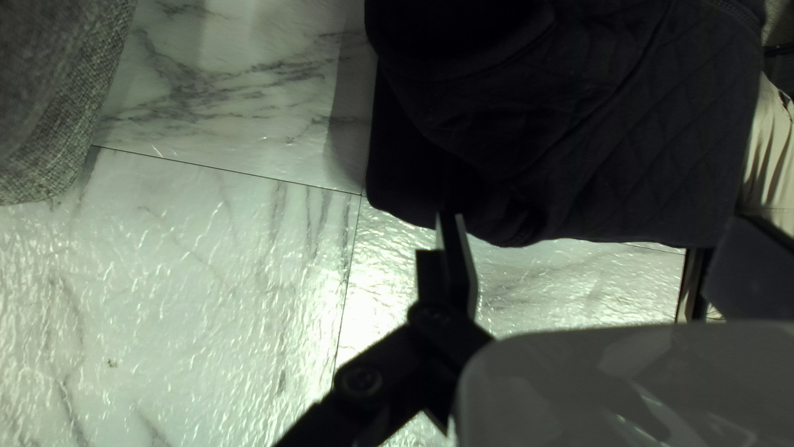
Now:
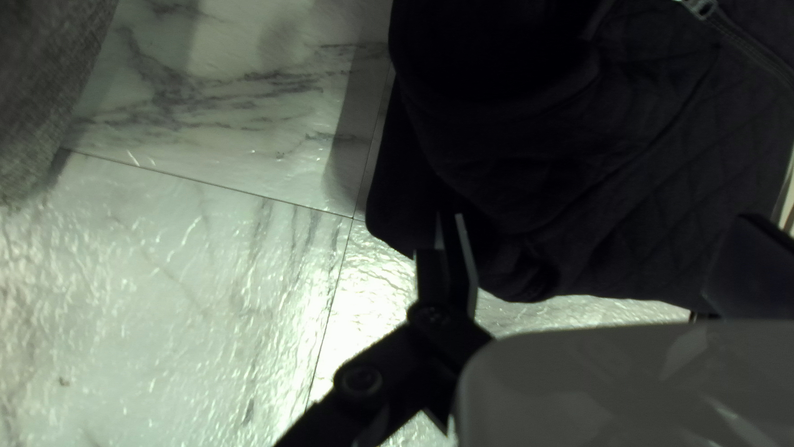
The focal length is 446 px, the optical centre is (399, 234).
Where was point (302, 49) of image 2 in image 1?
[303, 40]
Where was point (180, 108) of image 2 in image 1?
[196, 101]
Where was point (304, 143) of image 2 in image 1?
[311, 127]
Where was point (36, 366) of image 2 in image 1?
[86, 350]
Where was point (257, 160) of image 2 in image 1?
[269, 146]
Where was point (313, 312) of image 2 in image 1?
[332, 285]
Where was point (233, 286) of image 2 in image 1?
[257, 265]
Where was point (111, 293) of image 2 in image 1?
[148, 278]
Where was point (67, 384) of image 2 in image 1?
[115, 365]
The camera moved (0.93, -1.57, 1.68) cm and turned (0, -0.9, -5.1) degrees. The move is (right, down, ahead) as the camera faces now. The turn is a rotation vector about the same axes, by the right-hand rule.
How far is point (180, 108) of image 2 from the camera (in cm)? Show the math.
In image 1: (196, 101)
Lens distortion: small
Without the rotation = (196, 101) rotated by (0, 0.9, 5.1) degrees = (217, 85)
Disparity in x = 217 - 180 = 37 px
Pixels from centre = 217 - 399 = -182 px
Depth = (focal length * move right - pixels from centre * move ahead) / disparity = (446 * 0.93 - (-182) * 1.68) / 37 = (414.78 - (-305.76)) / 37 = 720.54 / 37 = 19.5 cm
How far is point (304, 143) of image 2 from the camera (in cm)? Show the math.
In image 1: (311, 127)
Lens distortion: small
Without the rotation = (311, 127) rotated by (0, 0.9, 5.1) degrees = (328, 120)
Disparity in x = 328 - 304 = 24 px
Pixels from centre = 328 - 399 = -71 px
Depth = (focal length * move right - pixels from centre * move ahead) / disparity = (446 * 0.93 - (-71) * 1.68) / 24 = (414.78 - (-119.28)) / 24 = 534.06 / 24 = 22.3 cm
